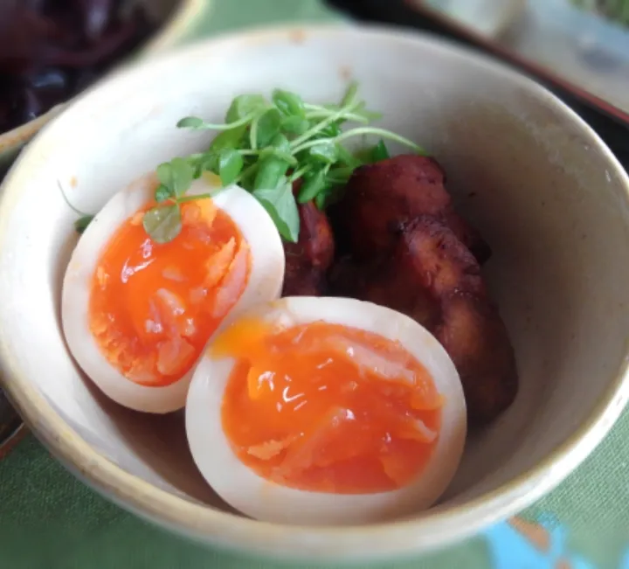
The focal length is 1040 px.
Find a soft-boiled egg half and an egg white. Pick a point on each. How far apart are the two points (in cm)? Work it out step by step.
Soft-boiled egg half: at (327, 412), depth ≈ 19.3 cm
Egg white: at (308, 501), depth ≈ 18.5 cm
Offset in the image plane ≈ 1.5 cm
Depth offset = 19.3 - 18.5 = 0.8 cm
Straight-line distance = √(offset in the image plane² + depth offset²) = √(1.5² + 0.8²) = 1.7 cm
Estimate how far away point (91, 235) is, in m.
0.212
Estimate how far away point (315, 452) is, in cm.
19.0
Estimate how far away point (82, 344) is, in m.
0.205
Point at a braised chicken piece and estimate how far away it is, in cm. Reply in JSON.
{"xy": [442, 308], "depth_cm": 21.0}
